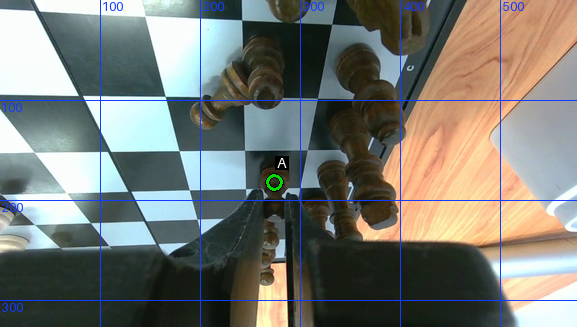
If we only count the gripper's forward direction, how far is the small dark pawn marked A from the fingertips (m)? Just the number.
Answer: 0.008
